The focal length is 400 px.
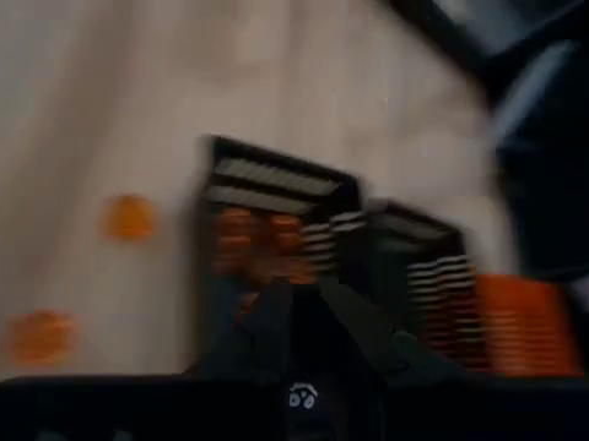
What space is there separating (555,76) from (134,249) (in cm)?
60.8

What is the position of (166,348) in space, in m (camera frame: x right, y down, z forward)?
(-0.064, 0.064, 0.193)

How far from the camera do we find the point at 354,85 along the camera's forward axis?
14.49 inches

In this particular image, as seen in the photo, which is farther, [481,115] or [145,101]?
[481,115]

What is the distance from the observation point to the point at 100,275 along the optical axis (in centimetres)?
18.5

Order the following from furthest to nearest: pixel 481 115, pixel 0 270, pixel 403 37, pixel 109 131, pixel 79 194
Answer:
pixel 481 115
pixel 403 37
pixel 109 131
pixel 79 194
pixel 0 270

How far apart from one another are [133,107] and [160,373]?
14.7 centimetres

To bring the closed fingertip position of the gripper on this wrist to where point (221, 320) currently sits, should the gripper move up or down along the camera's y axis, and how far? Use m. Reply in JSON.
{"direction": "down", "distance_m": 0.034}

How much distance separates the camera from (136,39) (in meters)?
0.241

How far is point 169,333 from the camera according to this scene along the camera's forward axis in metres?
0.196

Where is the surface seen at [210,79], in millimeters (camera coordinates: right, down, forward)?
(-57, -96, 266)

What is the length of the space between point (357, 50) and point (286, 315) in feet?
1.211

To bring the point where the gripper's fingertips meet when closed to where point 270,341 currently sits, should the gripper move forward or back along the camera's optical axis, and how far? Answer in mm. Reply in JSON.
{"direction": "back", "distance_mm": 44}

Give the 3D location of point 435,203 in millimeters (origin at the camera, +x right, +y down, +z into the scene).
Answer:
(132, -16, 384)

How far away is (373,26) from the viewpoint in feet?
1.400

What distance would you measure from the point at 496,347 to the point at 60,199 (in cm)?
29.3

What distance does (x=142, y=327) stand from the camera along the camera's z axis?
0.620ft

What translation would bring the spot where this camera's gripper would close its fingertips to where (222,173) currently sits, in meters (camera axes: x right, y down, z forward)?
(-0.044, -0.046, 0.108)

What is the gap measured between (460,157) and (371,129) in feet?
0.476

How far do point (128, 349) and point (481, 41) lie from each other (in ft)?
1.931

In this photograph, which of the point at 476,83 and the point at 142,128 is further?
the point at 476,83

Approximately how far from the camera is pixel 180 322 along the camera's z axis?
20.1cm

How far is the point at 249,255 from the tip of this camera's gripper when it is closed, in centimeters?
12.9

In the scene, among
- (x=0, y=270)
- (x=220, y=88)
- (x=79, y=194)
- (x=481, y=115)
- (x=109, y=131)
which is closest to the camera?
(x=0, y=270)

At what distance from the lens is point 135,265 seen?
197mm

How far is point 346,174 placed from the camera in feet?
0.811

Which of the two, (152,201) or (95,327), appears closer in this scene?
(95,327)
